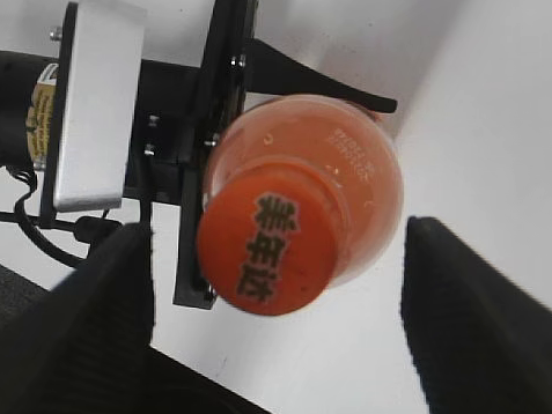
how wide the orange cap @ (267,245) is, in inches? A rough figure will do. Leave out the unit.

1

